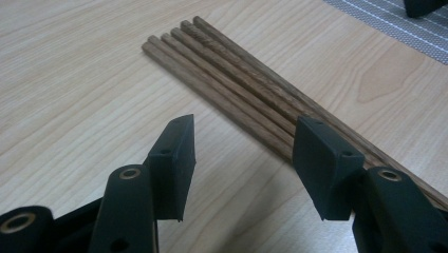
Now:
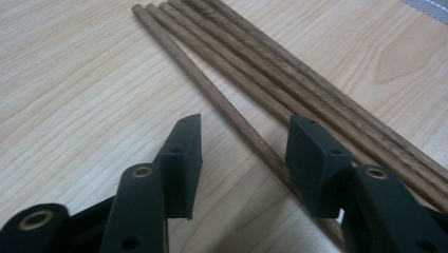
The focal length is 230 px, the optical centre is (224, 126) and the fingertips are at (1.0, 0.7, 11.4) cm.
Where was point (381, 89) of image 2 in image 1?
[363, 108]
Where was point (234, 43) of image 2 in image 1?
[230, 69]
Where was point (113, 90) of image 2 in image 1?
[121, 111]
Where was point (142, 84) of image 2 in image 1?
[147, 106]
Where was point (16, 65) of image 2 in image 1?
[32, 90]
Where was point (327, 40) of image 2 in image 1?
[313, 65]
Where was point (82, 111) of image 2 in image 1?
[93, 130]
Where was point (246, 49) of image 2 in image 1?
[242, 73]
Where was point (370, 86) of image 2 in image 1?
[353, 106]
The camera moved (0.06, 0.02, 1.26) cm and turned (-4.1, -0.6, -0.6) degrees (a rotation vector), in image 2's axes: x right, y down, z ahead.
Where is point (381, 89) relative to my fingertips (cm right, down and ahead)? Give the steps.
In image 1: (363, 108)
Lens distortion: small
Corrected for the turn = (363, 108) rotated by (4.1, 0.6, 0.6) degrees = (368, 93)
Parallax in x = 368 - 381 = -13 px
Pixels from centre = 368 - 224 = 144 px
Depth = (focal length * move right - pixels from centre * move ahead) / parallax = (230 * 0.06 - 144 * 1.26) / (-13) = (13.8 - 181.44) / (-13) = -167.64 / (-13) = 12.9 cm
Right of the camera ~ 9.0 cm
Down from the camera ~ -2.1 cm
From the fingertips = (right, down, depth) - fingertips = (9.0, -2.1, 12.9) - (1.0, 0.7, 11.4) = (8.0, -2.8, 1.5) cm
Between the fingers? no
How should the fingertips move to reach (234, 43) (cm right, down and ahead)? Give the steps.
In image 1: (230, 69)
Lens distortion: small
Corrected for the turn = (230, 69) rotated by (4.1, 0.6, 0.6) degrees = (233, 51)
Parallax in y = 51 - 43 = 8 px, too small to triangulate
Depth by eye ~ 13.2 cm
Right of the camera = (x - centre x) * depth / focal length = (234 - 224) * 13.2 / 230 = 0.6 cm
Down from the camera = (y - centre y) * depth / focal length = (43 - 126) * 13.2 / 230 = -4.8 cm
From the fingertips = (right, down, depth) - fingertips = (0.6, -4.8, 13.2) - (1.0, 0.7, 11.4) = (-0.4, -5.5, 1.8) cm
Between the fingers? no
